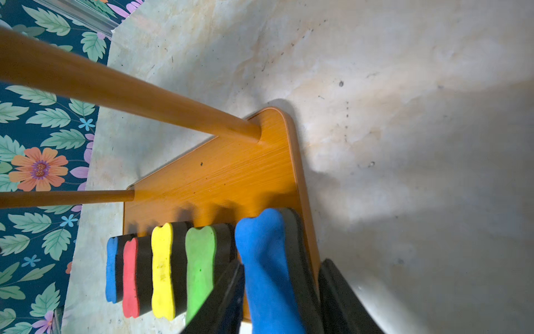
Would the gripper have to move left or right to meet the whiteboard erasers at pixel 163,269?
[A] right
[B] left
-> B
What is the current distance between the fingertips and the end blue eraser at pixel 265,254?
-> 0.8 cm
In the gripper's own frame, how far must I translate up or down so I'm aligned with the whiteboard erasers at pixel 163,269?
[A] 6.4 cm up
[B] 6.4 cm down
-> B
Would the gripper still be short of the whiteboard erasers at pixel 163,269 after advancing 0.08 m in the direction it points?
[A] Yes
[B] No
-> B
